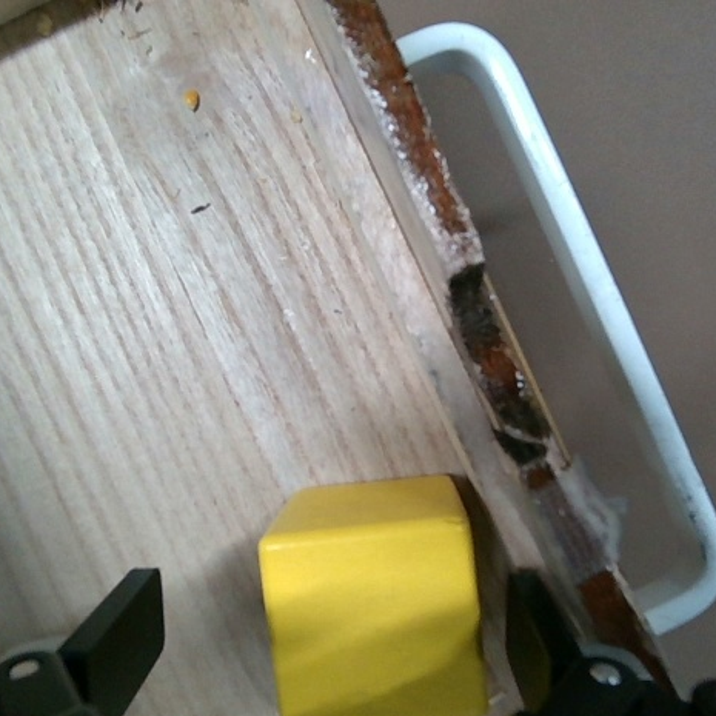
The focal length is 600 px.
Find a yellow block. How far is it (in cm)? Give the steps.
Position in the image: (367, 565)
Endpoints: (268, 615), (476, 595)
Size in the image = sqrt((476 - 268)**2 + (615 - 595)**2) = 209 px
Real size ~ 4.8 cm
Depth = focal length * real size / size in the image = 600 * 4.8 / 209 = 13.8 cm
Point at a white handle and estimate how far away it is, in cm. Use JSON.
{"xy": [462, 50], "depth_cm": 14.8}
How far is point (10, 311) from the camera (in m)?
0.184
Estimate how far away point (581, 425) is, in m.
0.291
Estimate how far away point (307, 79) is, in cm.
13.3
